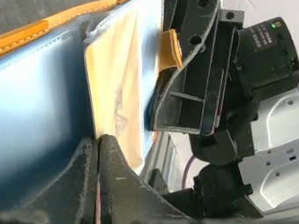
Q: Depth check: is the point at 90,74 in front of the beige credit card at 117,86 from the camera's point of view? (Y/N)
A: Y
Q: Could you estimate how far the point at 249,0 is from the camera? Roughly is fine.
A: 74 cm
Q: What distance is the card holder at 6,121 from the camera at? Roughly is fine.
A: 10 cm
